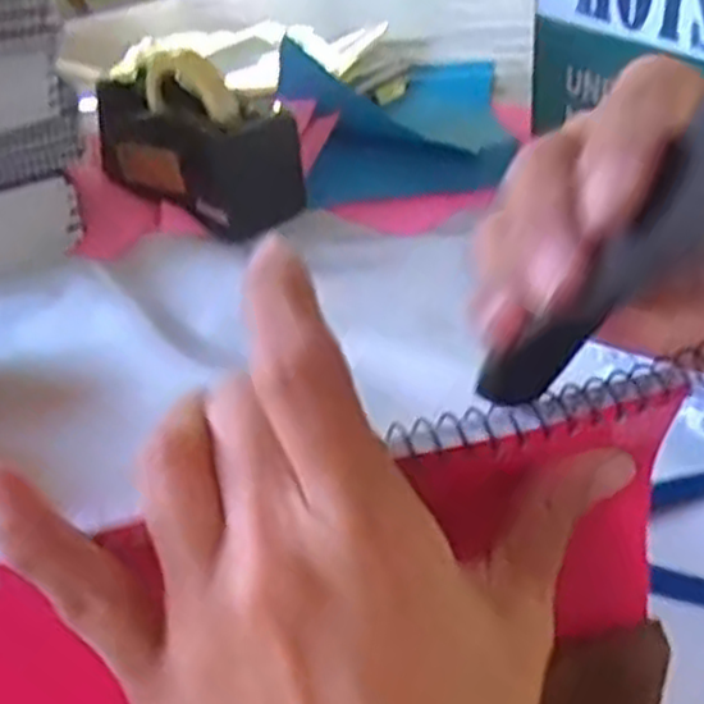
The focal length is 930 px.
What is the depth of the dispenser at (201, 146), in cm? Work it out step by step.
Edge pixels: (97, 83), (306, 205)
True size ≈ 20.3 cm
Apparent size = sqrt((306 - 97)^2 + (205 - 83)^2) = 242 px
Distance = focal length * true size / apparent size = 930 * 20.3 / 242 = 78.0 cm
